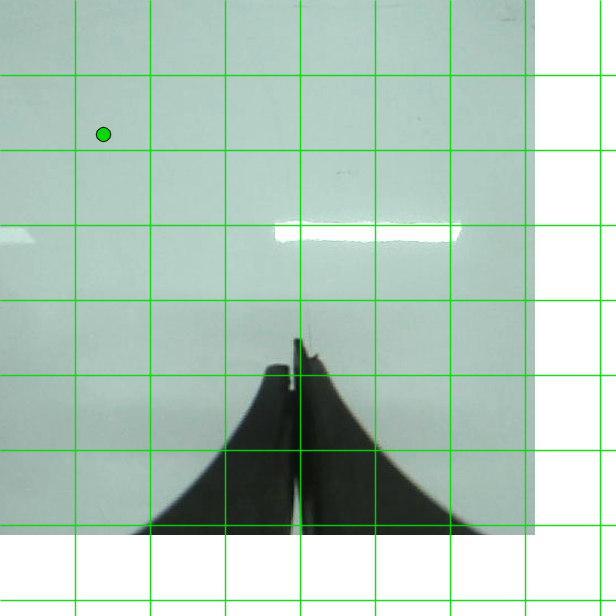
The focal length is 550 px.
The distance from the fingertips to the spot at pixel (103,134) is 26.0 centimeters.
